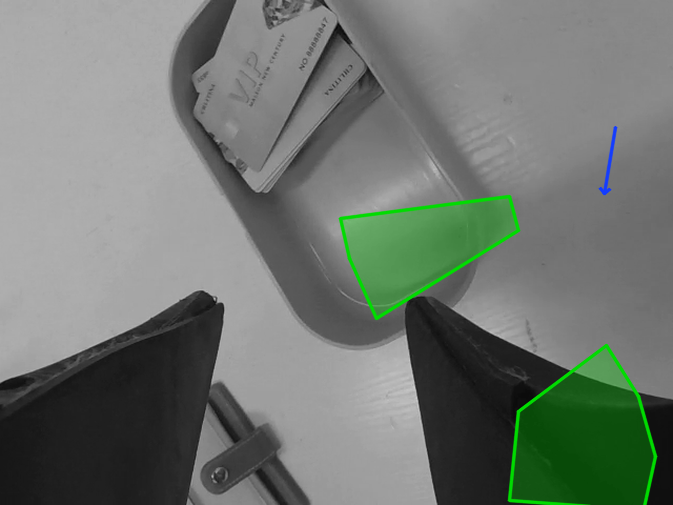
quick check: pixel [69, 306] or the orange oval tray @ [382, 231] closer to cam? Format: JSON {"answer": "orange oval tray @ [382, 231]"}
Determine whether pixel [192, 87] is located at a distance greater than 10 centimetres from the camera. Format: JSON {"answer": true}
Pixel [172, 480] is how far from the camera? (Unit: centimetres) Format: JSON {"answer_cm": 10}
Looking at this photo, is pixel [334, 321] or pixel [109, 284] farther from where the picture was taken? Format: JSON {"answer": "pixel [109, 284]"}
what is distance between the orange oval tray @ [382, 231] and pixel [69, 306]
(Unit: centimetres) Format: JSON {"answer_cm": 28}
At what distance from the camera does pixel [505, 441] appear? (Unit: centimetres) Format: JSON {"answer_cm": 7}
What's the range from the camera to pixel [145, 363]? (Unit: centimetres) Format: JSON {"answer_cm": 9}
